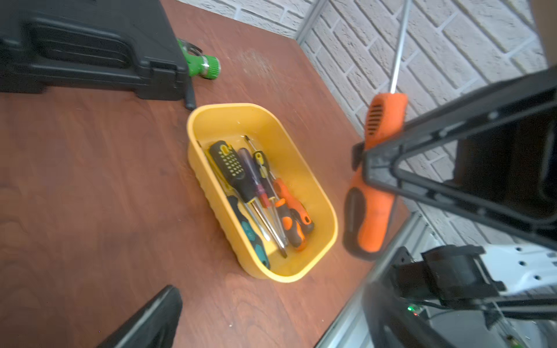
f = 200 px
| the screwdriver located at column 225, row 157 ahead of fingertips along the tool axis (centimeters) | 18.5 |
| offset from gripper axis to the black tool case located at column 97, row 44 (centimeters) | 21.5 to the left / 11.8 up |
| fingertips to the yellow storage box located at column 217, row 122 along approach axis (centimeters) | 24.5 |
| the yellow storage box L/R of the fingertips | left |
